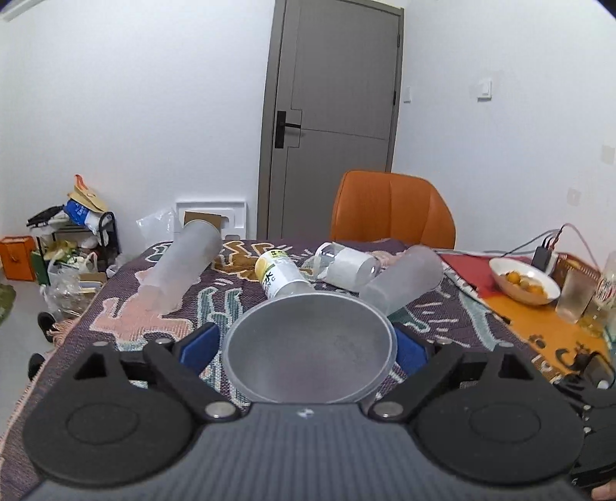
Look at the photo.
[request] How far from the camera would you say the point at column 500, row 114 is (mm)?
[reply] The depth is 851 mm.
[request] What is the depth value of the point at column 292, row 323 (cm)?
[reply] Close to 15.9 cm.
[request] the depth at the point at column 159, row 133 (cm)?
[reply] Roughly 147.4 cm.
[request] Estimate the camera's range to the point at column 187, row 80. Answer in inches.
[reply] Somewhere near 54.3 in.
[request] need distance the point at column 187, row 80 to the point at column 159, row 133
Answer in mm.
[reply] That's roughly 367 mm.
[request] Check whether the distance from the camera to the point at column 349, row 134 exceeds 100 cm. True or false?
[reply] True
